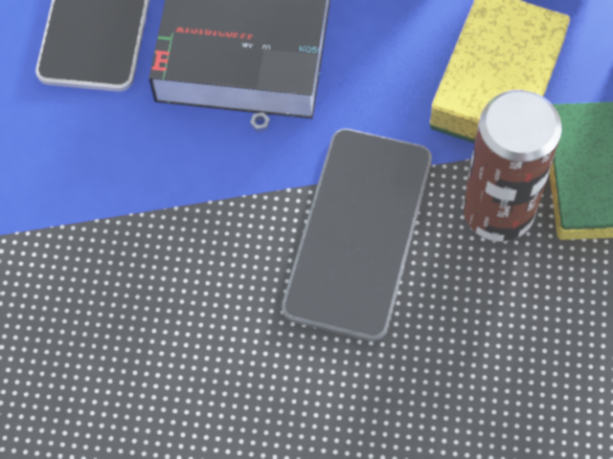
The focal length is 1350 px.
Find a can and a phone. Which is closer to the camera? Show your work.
Can: at (510, 163), depth ≈ 86.9 cm
Phone: at (357, 235), depth ≈ 97.7 cm
Comparison: 86.9 < 97.7
Closer to the camera: can
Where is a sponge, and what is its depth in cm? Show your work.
Location: (496, 61)
Opposite edges: (452, 55), (545, 89)
Size in the image = √((545 − 452)² + (89 − 55)²) = 99 px
Real size ≈ 7.4 cm
Distance = focal length × real size / size in the image = 1350 × 7.4 / 99 = 100.9 cm
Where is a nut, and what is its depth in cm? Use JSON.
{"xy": [260, 118], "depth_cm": 102.6}
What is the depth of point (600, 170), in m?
0.978
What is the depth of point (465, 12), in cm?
106.6
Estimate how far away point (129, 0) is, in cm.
106.7
